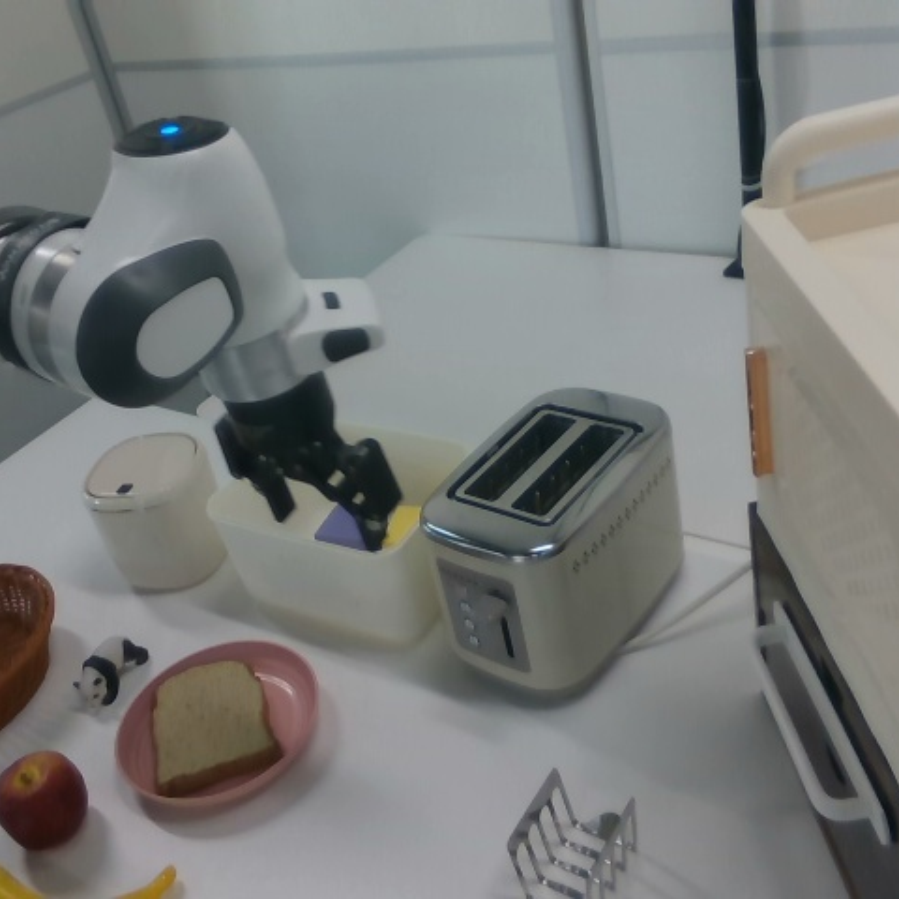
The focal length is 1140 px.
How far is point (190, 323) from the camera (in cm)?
65.7
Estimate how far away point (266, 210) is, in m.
0.698
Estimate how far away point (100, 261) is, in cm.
63.9
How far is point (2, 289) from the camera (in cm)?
67.3
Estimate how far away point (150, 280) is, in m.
0.639
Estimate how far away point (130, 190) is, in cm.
65.3
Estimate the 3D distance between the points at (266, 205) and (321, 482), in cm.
21.7
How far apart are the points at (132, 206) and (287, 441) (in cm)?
20.8
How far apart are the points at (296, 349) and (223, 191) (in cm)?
12.0
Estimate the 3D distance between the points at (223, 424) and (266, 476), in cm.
5.1
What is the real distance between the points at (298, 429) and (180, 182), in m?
0.203
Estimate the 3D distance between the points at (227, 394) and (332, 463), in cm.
9.8
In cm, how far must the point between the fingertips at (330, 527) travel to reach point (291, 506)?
4.4
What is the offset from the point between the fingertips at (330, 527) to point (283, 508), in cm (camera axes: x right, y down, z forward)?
-3.9, -1.4, 1.7
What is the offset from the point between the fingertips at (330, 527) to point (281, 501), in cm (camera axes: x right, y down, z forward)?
-4.0, -2.0, 1.3
